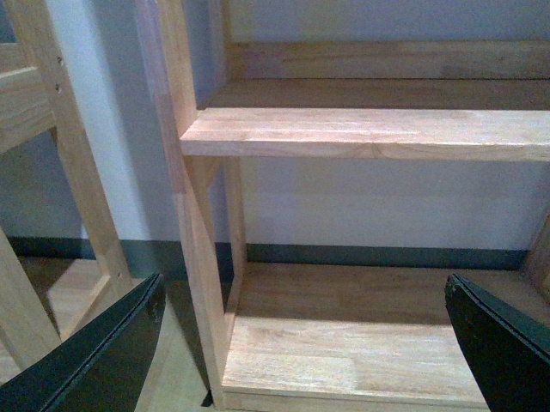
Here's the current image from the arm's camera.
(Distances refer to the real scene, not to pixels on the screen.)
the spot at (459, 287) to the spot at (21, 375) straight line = 10.2 centimetres
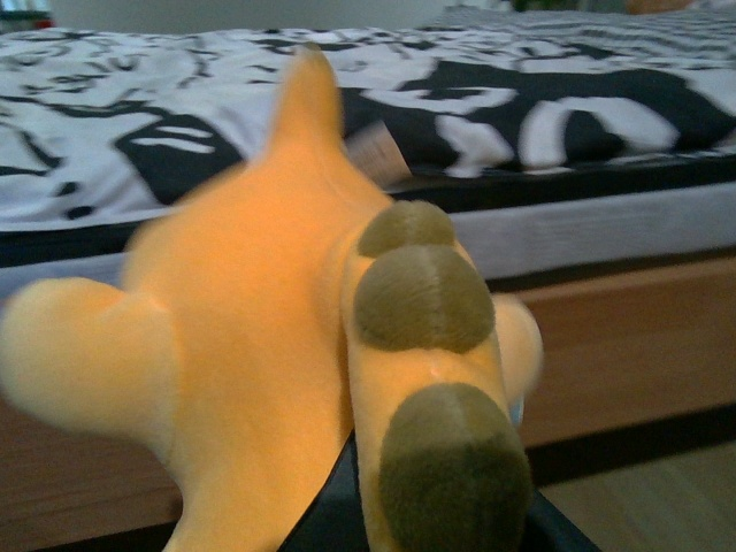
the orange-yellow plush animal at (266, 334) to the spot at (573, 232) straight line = 25.6 centimetres
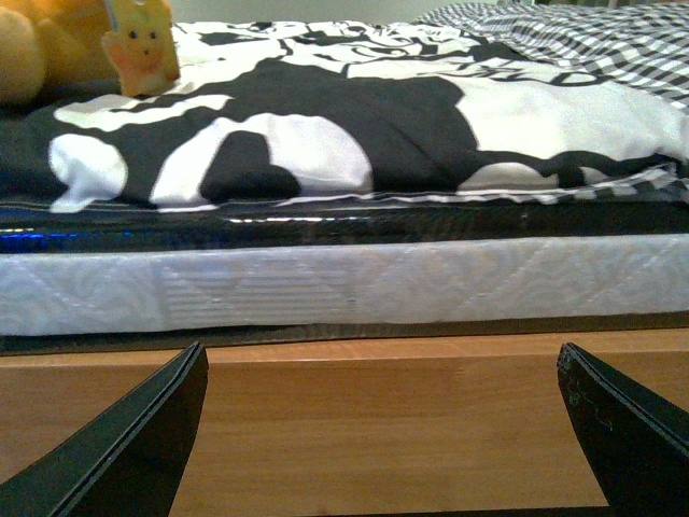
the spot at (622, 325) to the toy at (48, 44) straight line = 43.0 centimetres
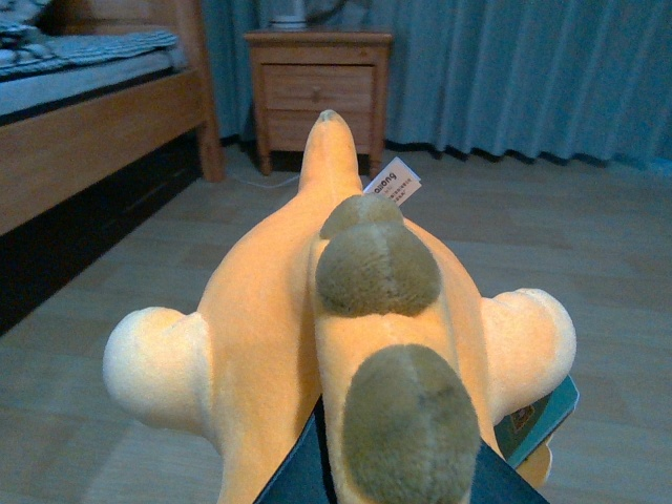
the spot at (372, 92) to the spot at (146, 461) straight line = 127.3 centimetres
